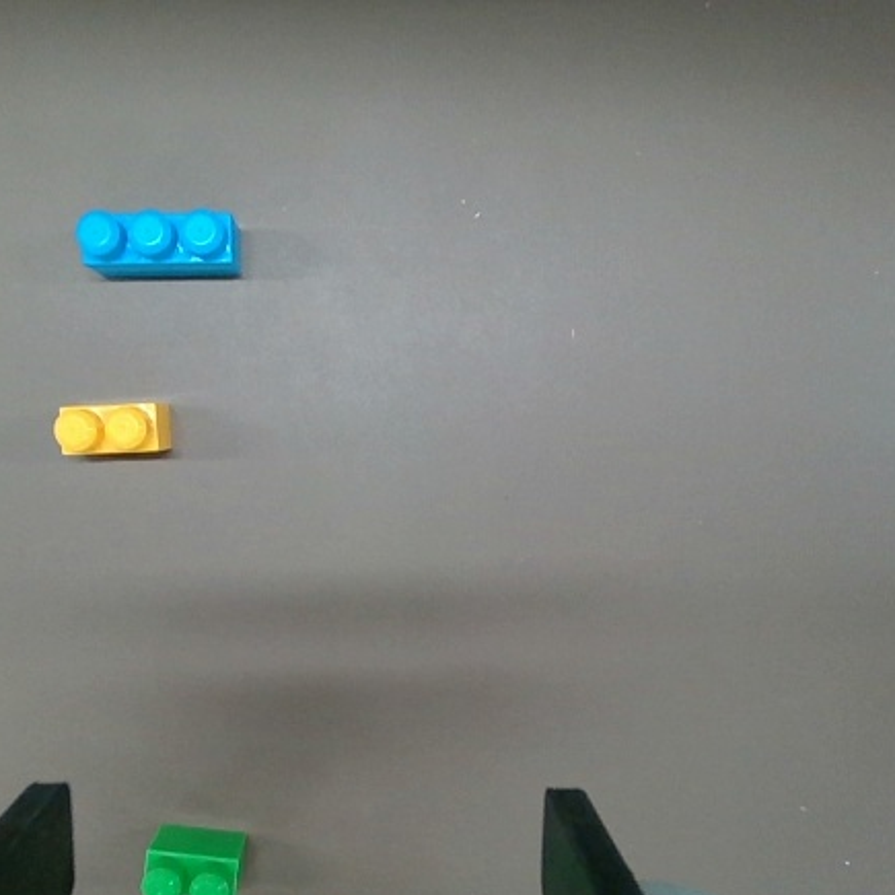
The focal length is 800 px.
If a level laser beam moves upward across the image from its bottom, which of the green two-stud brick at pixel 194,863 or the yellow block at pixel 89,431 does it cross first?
the green two-stud brick

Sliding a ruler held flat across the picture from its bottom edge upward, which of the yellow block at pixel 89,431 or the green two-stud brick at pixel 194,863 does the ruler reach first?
the green two-stud brick

